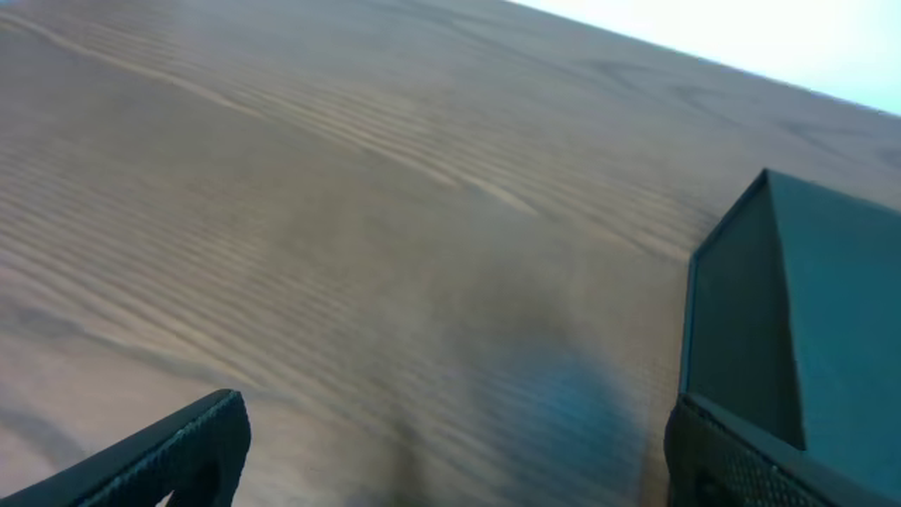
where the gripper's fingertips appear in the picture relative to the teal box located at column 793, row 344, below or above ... below
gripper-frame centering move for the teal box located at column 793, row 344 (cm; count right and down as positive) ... (+12.9, +3.4)
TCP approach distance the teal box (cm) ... 6.9
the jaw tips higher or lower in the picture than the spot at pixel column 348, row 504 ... higher
